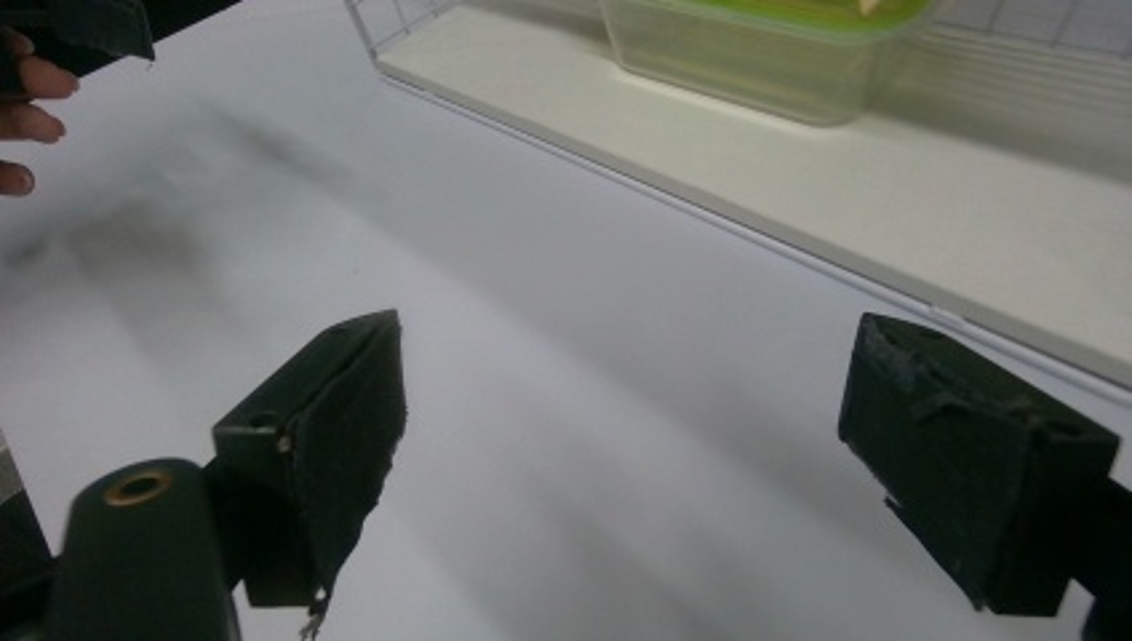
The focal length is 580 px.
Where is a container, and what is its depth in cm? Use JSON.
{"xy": [796, 60], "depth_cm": 23.1}
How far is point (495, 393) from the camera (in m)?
0.208
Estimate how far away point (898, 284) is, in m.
0.199
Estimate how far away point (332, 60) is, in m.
0.395
